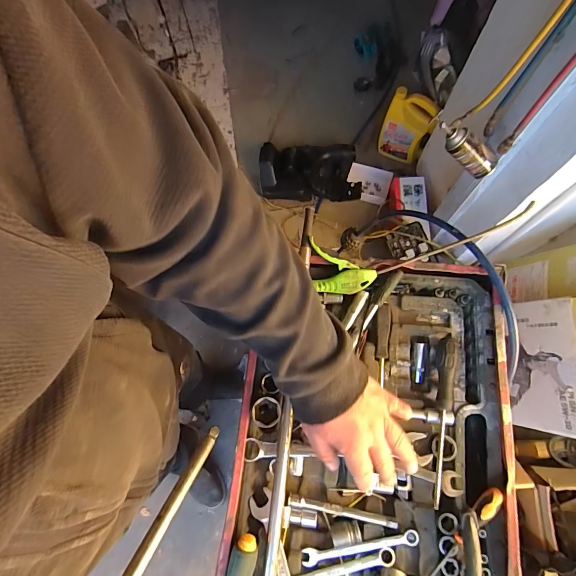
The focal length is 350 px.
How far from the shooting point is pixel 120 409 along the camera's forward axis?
12.22 inches

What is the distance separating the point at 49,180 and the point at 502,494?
58.4 cm

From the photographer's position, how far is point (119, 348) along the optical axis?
1.094 feet

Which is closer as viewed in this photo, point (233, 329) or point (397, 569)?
point (233, 329)

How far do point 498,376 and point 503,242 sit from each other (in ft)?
2.335

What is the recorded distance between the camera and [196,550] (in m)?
1.147

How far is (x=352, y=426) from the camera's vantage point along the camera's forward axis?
0.399 meters

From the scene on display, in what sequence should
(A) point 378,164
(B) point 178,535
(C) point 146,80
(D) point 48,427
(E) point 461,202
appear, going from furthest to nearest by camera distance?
(A) point 378,164
(B) point 178,535
(E) point 461,202
(C) point 146,80
(D) point 48,427

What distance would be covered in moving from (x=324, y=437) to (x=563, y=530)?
3.294 feet

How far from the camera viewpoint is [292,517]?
49.5 cm

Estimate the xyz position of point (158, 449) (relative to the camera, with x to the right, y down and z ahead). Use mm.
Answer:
(-155, 192, 415)

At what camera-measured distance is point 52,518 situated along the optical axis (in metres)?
0.233

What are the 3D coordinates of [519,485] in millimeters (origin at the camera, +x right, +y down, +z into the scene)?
(636, 542, 957)

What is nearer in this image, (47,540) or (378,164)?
(47,540)

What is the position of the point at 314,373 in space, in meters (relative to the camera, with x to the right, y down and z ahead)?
(0.028, 0.091, 0.371)

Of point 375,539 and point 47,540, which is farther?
point 375,539

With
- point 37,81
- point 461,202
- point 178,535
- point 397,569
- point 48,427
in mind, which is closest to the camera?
point 37,81

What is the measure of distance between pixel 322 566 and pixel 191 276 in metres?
0.439

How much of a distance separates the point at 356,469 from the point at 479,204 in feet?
2.872

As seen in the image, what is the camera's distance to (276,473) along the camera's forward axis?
0.494 m

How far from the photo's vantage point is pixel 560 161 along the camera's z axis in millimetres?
742

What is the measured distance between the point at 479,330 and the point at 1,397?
0.564m

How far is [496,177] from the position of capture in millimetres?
913
